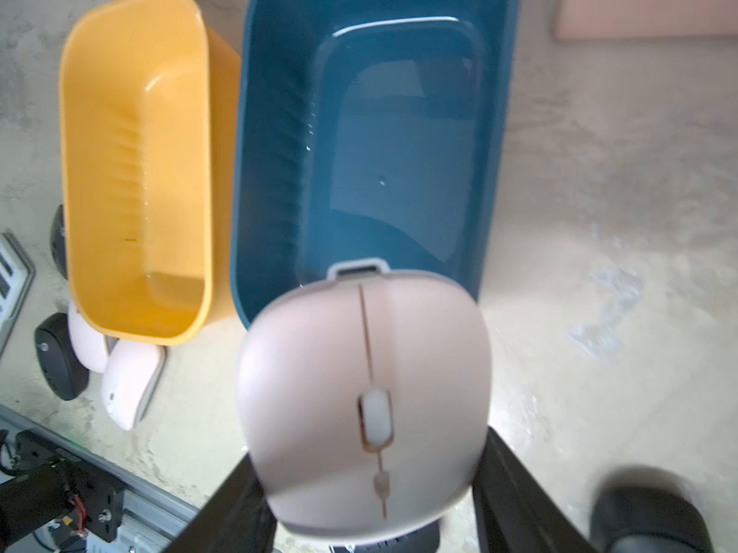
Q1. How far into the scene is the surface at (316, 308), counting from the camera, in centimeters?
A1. 7.0 centimeters.

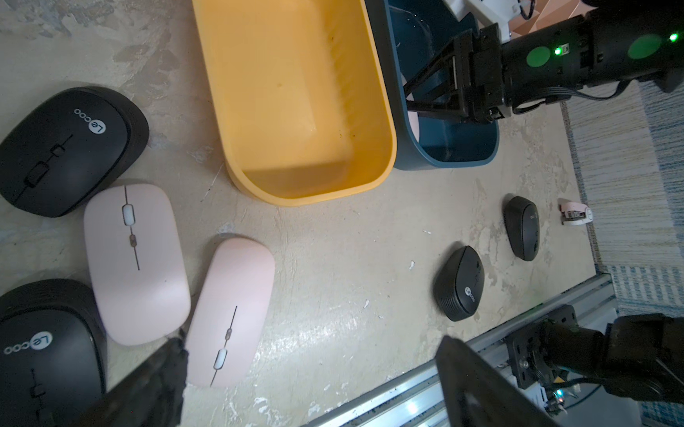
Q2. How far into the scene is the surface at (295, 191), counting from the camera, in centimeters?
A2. 26.2 centimeters.

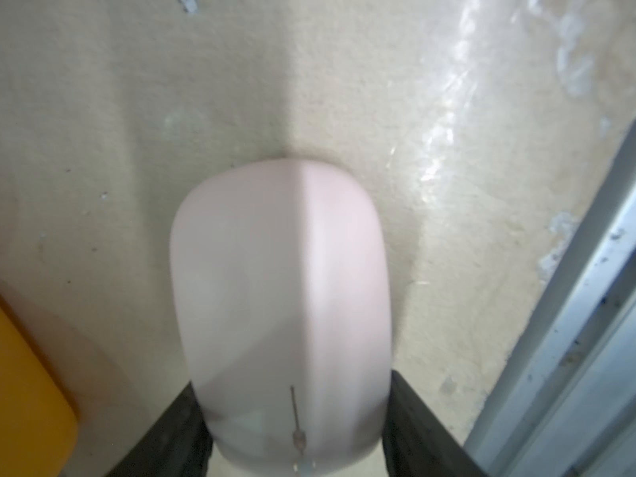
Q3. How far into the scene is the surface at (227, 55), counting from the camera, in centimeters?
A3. 6.2 centimeters.

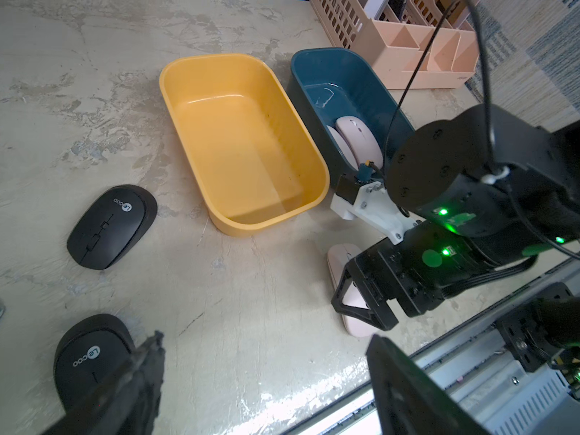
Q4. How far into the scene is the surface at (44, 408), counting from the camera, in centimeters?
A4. 19.9 centimeters.

